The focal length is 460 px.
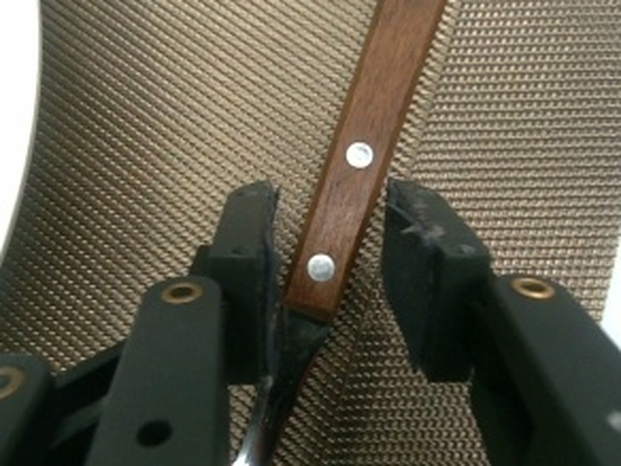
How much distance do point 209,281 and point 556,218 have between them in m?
0.090

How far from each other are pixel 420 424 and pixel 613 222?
2.73 inches

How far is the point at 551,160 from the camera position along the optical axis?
11.8 cm

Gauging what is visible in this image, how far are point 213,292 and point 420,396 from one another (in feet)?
0.221

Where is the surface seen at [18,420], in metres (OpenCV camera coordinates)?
(-0.031, 0.020, 0.047)

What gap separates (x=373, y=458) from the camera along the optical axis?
0.110m

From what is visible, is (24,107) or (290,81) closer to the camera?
(24,107)

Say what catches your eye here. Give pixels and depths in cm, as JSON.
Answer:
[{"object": "utensil", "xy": [358, 175], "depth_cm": 10.0}, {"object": "woven placemat", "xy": [166, 135], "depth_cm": 11.9}]

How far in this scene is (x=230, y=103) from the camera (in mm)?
120

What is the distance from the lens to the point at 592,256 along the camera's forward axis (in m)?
0.116

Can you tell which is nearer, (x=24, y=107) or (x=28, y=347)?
(x=24, y=107)

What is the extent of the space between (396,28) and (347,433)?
94mm

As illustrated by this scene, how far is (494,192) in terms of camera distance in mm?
118

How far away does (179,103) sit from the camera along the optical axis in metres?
0.120

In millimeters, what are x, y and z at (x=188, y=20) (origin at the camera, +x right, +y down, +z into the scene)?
(-33, -57, 123)

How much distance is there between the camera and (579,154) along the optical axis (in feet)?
0.389

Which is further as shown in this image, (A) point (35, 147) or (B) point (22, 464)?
(A) point (35, 147)

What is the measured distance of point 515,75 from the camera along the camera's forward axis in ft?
0.397
